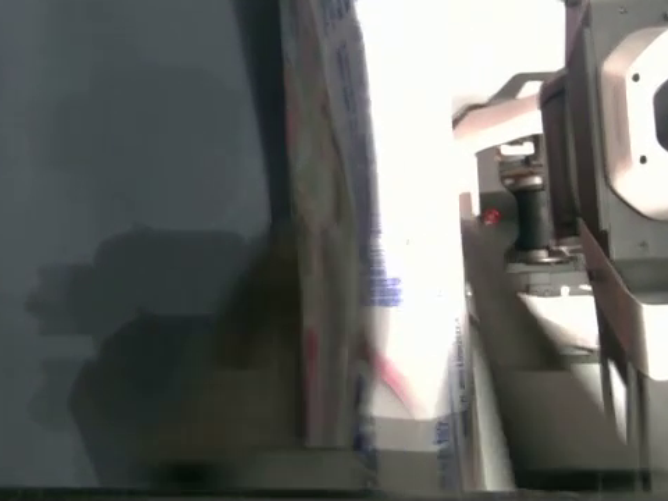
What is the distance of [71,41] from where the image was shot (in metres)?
0.156

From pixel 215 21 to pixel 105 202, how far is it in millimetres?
72

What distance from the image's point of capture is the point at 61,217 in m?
0.150

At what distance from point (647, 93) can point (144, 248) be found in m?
0.341

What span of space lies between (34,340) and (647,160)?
366mm

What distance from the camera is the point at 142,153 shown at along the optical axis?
0.151m

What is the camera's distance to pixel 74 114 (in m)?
0.153

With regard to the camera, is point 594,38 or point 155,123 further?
point 594,38

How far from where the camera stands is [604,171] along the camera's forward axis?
32.0 centimetres

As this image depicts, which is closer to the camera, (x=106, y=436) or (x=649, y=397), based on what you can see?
(x=106, y=436)

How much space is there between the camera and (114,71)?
0.154 metres

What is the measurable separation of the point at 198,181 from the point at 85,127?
0.043 metres

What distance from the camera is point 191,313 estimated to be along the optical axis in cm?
14.7

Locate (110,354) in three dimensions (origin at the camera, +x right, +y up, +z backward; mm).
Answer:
(-72, -34, -146)

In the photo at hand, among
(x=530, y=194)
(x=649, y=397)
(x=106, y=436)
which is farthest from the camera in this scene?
(x=530, y=194)

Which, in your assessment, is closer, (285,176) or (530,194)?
(285,176)

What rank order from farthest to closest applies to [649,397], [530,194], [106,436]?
[530,194] → [649,397] → [106,436]

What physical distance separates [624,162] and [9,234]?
1.161ft

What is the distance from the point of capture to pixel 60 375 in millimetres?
145

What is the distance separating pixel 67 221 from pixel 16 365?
49 mm

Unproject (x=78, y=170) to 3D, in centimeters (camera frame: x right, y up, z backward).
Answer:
(-8.5, 2.7, -15.1)

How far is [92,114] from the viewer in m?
0.153

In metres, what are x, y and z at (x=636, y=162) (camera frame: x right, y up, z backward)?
(0.210, 0.061, -0.311)
